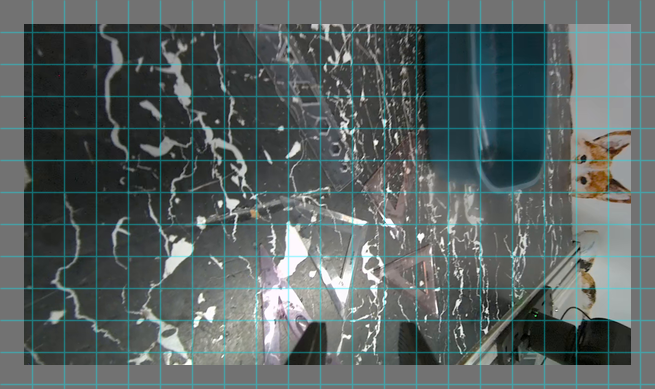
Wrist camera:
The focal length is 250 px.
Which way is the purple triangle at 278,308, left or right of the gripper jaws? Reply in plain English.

Left.

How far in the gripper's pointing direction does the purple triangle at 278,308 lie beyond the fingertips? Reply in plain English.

Close to 7 centimetres.

